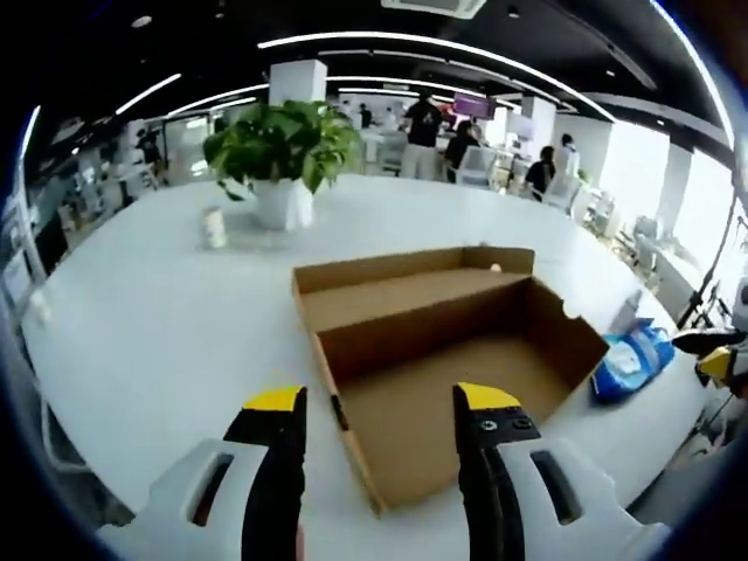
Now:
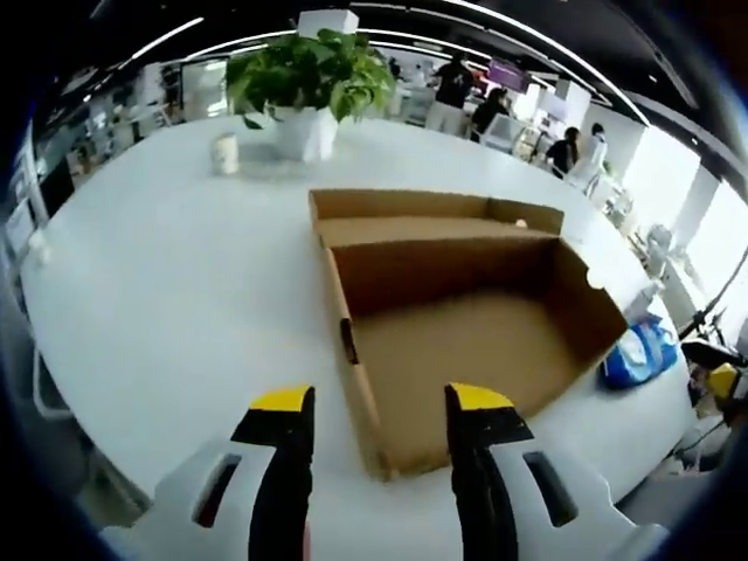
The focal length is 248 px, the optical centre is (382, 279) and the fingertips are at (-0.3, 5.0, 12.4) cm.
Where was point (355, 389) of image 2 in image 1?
[348, 451]
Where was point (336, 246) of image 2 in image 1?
[320, 330]
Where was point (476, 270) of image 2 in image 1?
[456, 322]
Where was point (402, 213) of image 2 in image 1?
[381, 276]
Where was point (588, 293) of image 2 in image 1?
[565, 323]
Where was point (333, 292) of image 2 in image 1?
[321, 368]
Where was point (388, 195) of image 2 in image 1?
[365, 264]
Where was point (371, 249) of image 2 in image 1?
[354, 329]
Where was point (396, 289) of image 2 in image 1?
[382, 356]
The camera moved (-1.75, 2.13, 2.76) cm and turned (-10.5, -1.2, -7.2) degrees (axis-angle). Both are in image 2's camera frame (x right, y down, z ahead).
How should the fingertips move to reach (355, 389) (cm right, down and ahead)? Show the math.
In image 1: (348, 451)
Lens distortion: too large to triangulate
Depth ≈ 11.9 cm
Right of the camera ≈ -1.4 cm
Down from the camera ≈ 5.7 cm
Offset = (right, down, depth) - fingertips = (-1.4, 5.7, 11.9) - (-0.3, 5.0, 12.4) = (-1.1, 0.7, -0.5) cm
Would closing now pinch that exact spot? yes
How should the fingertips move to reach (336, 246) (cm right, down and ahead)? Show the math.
In image 1: (320, 330)
Lens distortion: too large to triangulate
Depth ≈ 17.7 cm
Right of the camera = (x - centre x) * depth / focal length = (336 - 382) * 17.7 / 248 = -3.3 cm
Down from the camera = (y - centre y) * depth / focal length = (246 - 279) * 17.7 / 248 = -2.4 cm
Offset = (right, down, depth) - fingertips = (-3.3, -2.4, 17.7) - (-0.3, 5.0, 12.4) = (-3.0, -7.4, 5.3) cm
Would closing now pinch that exact spot? no
